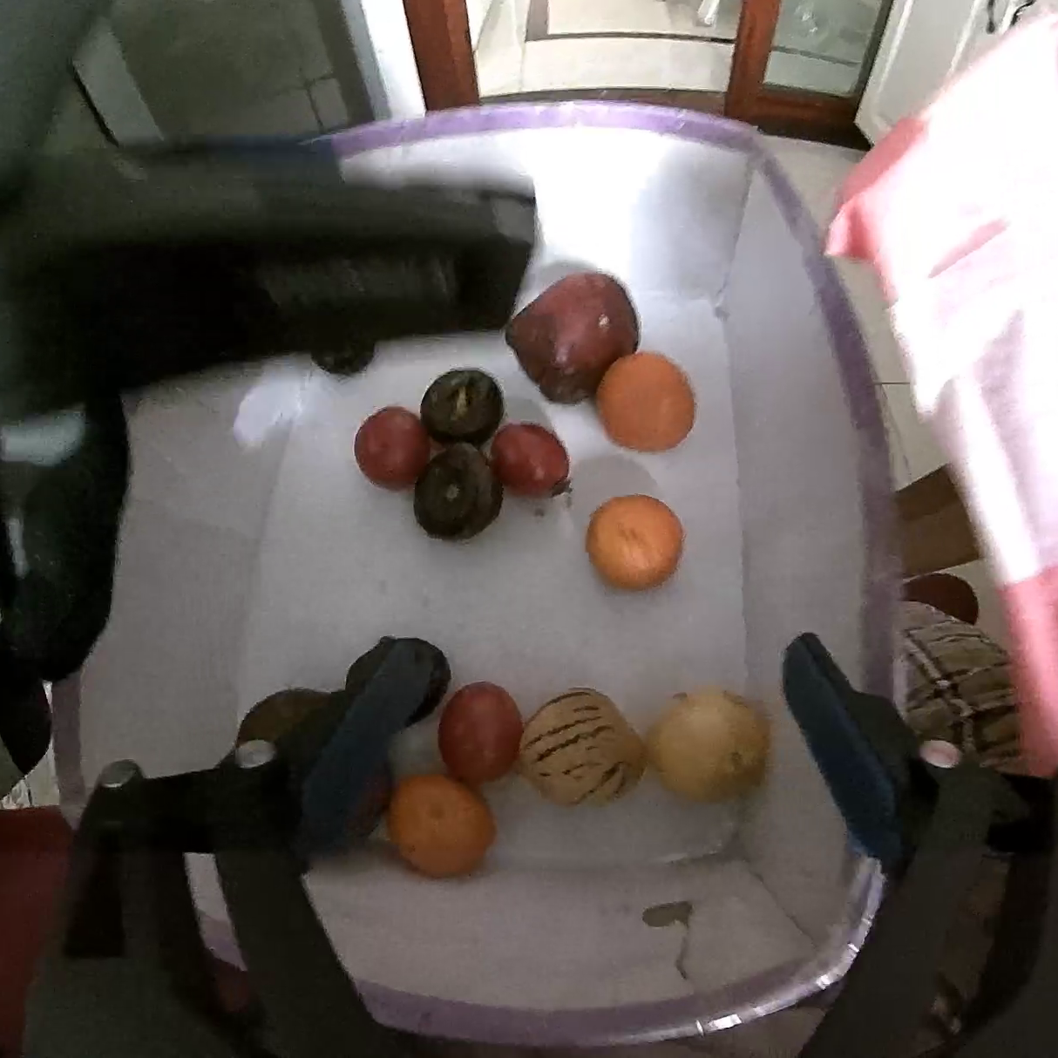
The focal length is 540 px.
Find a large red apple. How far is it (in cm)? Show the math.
Pixel: (575, 335)
Endpoints: (528, 377), (628, 293)
Size in the image = sqrt((628 - 528)^2 + (377 - 293)^2) = 131 px
Actual size ≈ 6.1 cm
Depth = focal length * actual size / size in the image = 540 * 6.1 / 131 = 25.1 cm
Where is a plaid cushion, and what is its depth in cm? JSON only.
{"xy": [954, 684], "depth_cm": 28.1}
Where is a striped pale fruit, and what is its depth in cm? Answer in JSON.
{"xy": [581, 747], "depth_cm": 17.0}
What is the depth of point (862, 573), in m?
0.12
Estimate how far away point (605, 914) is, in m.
0.14
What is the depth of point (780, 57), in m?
0.94
